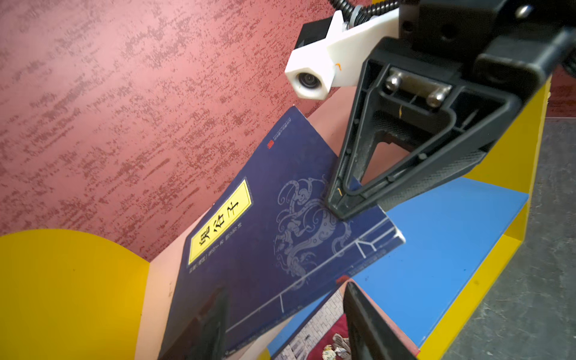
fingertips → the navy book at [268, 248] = 4.8 centimeters
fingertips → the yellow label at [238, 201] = 11.4 centimeters
